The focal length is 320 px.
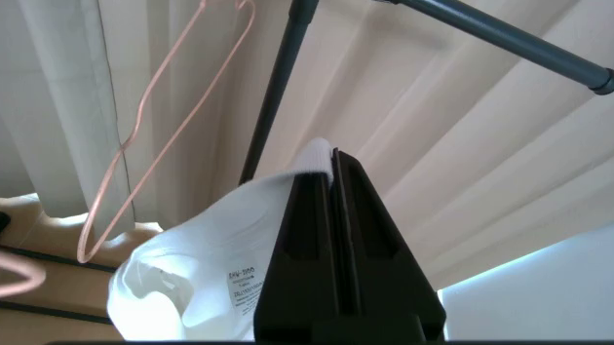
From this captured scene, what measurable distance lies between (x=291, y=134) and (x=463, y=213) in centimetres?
50.9

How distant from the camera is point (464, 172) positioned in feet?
2.345

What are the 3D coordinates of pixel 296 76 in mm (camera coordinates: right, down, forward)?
(-20, -184, 599)

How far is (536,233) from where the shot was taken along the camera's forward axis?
85.0 cm

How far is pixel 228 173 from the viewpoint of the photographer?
0.928 m

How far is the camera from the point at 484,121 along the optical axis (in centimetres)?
59.2

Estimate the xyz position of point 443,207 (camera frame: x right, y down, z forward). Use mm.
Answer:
(364, 92, 830)

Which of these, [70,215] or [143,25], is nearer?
[143,25]

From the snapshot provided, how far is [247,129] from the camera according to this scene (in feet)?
2.459

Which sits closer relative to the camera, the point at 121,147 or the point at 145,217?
the point at 121,147

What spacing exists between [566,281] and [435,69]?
74.0 centimetres

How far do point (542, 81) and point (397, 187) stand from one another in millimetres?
384

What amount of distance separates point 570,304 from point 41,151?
144.1 centimetres

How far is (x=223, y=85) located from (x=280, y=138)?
181 millimetres

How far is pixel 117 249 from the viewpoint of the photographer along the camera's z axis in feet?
3.651

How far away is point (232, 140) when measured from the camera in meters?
0.793

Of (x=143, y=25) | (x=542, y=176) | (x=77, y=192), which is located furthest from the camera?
(x=77, y=192)

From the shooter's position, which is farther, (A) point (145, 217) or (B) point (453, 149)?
(A) point (145, 217)

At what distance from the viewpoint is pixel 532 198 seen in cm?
74.1

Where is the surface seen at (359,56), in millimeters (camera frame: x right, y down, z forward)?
(90, -202, 542)

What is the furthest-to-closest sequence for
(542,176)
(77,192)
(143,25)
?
(77,192) > (542,176) > (143,25)

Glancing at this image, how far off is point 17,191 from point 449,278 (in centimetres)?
156.5

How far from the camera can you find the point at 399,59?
53.4cm
